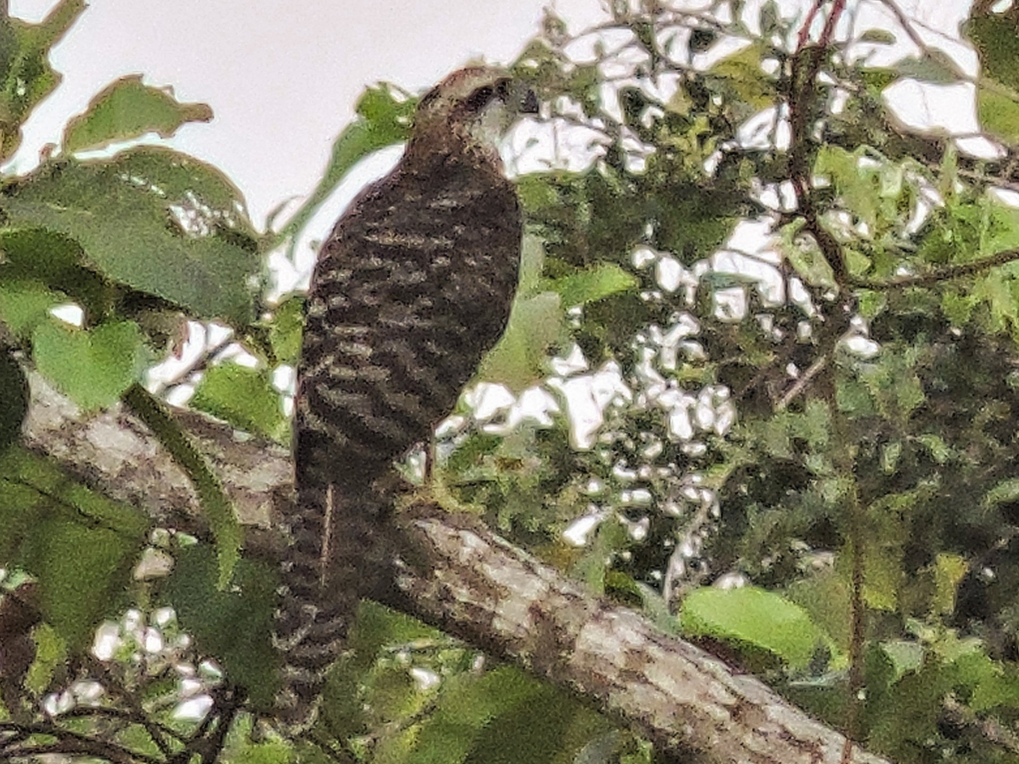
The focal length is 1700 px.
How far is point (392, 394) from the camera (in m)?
1.021
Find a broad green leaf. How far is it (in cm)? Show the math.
Pixel: (356, 146)
Edges: (283, 238), (395, 95)
Span in the image = sqrt((395 - 283)**2 + (238 - 95)**2) = 182 px
Actual span ~ 12.0 cm
Distance = focal length * actual span / span in the image = 1700 * 12.0 / 182 = 112.1 cm
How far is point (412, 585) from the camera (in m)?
0.955
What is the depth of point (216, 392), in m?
1.068
